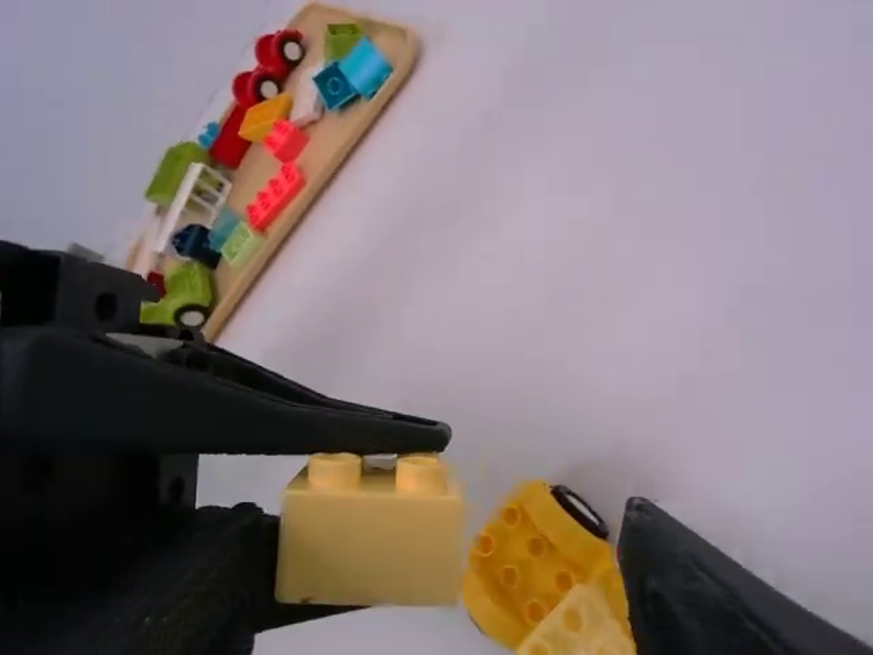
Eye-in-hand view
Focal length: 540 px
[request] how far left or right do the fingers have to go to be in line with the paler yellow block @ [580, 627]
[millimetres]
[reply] 45 millimeters to the right.
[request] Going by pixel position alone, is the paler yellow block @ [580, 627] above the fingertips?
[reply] No.
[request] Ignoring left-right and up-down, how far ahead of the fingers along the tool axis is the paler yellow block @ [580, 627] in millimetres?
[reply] 43 millimeters.
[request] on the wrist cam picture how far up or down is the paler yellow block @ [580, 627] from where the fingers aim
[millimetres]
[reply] 87 millimeters down.
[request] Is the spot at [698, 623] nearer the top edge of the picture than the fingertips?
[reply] No.
